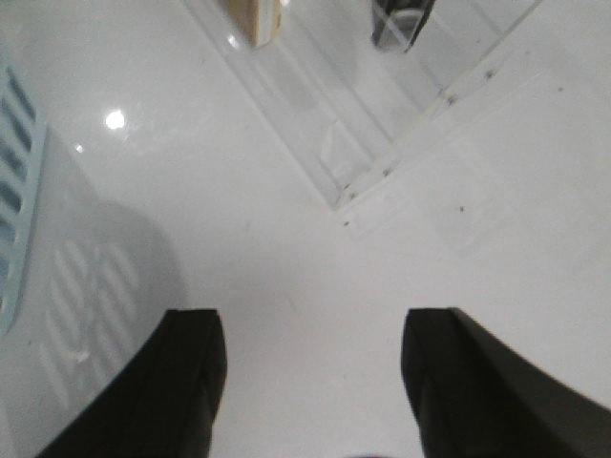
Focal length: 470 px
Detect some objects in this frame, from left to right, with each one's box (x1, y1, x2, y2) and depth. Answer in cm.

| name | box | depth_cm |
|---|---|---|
| black plastic part | [38, 310, 226, 458] | 8.2 |
| clear acrylic box | [183, 0, 537, 208] | 37.0 |
| black plastic part | [402, 309, 611, 458] | 8.6 |

